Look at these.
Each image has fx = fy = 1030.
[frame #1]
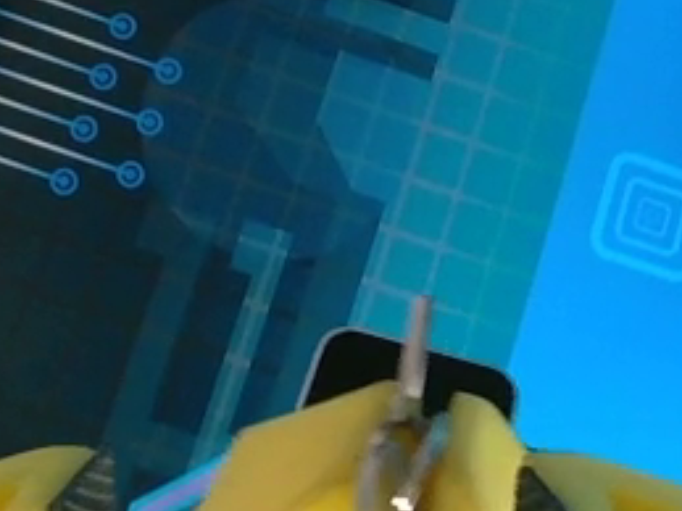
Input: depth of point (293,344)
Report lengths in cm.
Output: 68.6cm
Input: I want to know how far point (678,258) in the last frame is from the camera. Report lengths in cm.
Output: 72.2cm
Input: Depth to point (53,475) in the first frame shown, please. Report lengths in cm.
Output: 8.5cm
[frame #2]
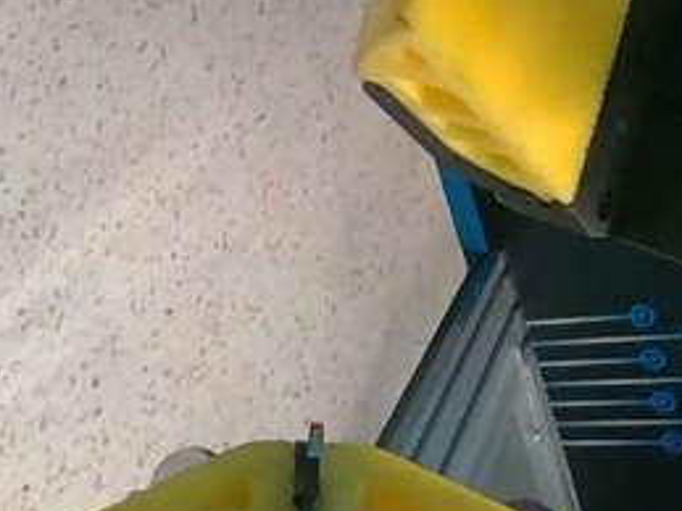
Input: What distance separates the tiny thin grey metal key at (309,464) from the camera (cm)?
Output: 8.7cm
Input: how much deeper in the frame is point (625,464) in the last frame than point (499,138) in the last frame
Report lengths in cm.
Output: 67.2cm
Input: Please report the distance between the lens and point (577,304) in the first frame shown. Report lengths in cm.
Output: 71.2cm
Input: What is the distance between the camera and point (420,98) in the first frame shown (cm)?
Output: 70.2cm
